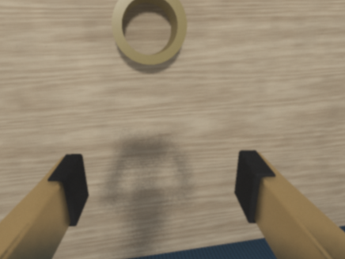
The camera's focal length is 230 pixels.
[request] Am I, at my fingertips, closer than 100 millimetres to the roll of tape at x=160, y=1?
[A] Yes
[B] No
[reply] [B] No
